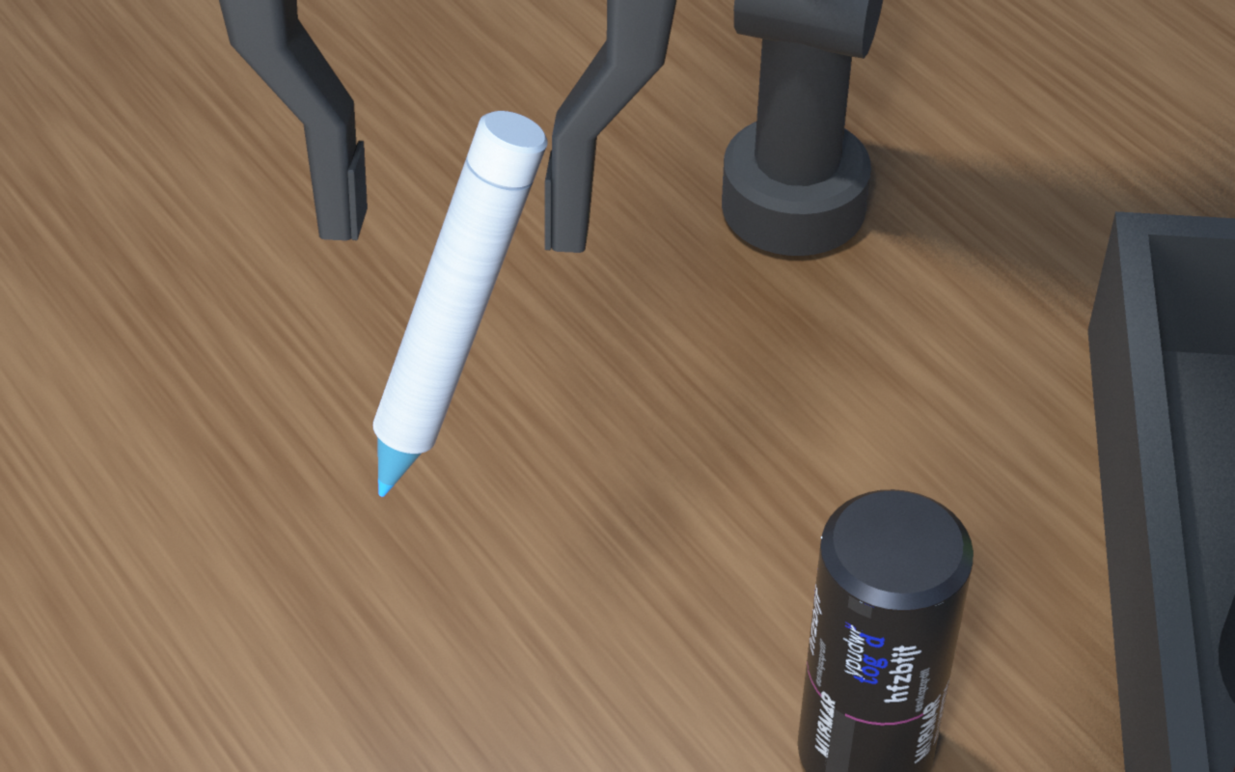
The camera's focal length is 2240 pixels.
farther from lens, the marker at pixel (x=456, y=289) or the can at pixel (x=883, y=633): the can
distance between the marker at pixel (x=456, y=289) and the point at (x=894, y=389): 19.8 in
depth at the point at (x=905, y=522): 30.8 in
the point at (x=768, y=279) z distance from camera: 41.3 in
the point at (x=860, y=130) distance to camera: 44.1 in
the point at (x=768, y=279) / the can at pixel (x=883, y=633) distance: 12.2 in
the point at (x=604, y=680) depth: 35.3 in
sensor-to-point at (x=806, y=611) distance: 36.3 in
